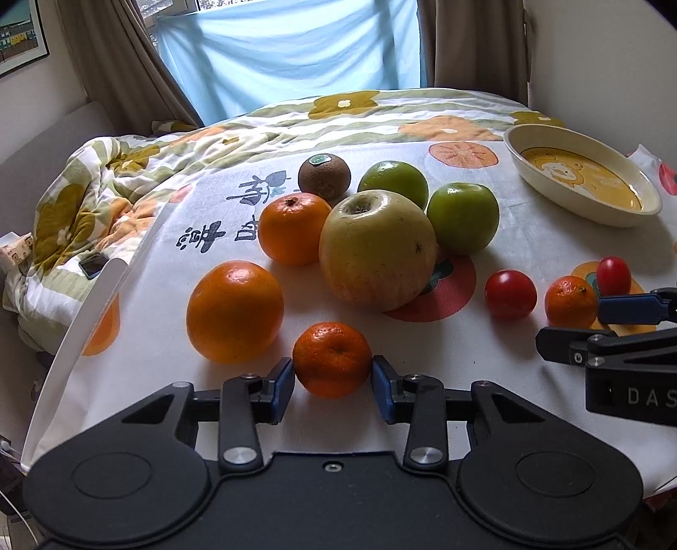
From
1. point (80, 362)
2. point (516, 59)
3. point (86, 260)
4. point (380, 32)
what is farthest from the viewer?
point (380, 32)

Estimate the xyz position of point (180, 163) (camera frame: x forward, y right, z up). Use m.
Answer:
(0.922, -0.519, 0.446)

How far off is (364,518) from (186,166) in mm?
1109

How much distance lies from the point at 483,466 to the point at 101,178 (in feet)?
3.889

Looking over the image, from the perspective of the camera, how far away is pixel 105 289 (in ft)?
0.692

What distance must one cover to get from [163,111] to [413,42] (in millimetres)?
1335

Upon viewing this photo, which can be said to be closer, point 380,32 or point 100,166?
point 100,166

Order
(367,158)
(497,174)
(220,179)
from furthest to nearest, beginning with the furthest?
(220,179) → (367,158) → (497,174)

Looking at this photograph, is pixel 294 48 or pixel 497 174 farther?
pixel 294 48

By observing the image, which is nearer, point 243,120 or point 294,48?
point 243,120

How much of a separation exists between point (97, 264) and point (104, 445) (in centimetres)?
81.5

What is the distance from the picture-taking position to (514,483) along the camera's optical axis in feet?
0.154

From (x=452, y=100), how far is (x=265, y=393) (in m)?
1.212

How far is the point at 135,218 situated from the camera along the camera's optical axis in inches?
30.57

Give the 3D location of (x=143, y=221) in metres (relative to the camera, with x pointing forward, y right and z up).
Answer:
(0.750, -0.527, 0.201)

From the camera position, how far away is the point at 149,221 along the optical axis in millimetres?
753

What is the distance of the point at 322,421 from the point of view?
0.152 m

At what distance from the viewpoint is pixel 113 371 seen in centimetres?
18.9

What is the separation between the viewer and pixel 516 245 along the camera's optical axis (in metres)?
0.211

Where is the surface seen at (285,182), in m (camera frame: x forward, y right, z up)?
(0.325, -0.051, 0.121)

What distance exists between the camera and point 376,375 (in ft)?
0.420

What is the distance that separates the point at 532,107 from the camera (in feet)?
3.560

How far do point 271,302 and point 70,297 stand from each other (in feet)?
2.312
